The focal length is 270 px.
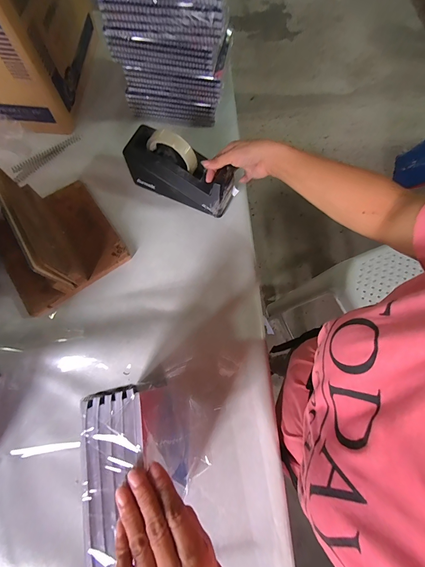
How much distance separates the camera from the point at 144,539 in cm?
21.5

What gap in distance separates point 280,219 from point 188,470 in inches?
47.95

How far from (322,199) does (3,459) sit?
0.621m

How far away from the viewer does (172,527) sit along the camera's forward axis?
214mm

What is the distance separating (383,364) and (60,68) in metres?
0.737

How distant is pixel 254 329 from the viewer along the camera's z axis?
483 millimetres

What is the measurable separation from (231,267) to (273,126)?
4.978ft

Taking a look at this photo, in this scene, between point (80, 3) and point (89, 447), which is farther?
point (80, 3)

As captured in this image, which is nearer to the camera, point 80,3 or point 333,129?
point 80,3

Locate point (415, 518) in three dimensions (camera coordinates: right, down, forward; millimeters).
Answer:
(129, 148, 168)

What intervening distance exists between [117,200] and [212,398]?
1.405ft

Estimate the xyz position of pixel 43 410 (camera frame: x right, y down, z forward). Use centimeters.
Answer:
(-27.8, 20.9, 43.9)

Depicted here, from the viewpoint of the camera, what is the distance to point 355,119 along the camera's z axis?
1613 mm

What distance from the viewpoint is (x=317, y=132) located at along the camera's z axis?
161.9 centimetres

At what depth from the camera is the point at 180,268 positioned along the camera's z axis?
20.13 inches

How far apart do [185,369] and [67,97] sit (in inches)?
23.93

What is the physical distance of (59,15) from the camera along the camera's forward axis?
20.81 inches

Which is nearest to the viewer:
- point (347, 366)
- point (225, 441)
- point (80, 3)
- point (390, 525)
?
point (390, 525)

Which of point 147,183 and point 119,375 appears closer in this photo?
point 119,375

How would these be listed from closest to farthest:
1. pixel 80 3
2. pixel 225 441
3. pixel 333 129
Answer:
pixel 225 441 < pixel 80 3 < pixel 333 129

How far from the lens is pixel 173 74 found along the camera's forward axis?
526 mm

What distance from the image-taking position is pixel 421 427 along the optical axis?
0.586 feet

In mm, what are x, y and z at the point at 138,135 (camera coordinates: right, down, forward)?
(-134, -269, 492)
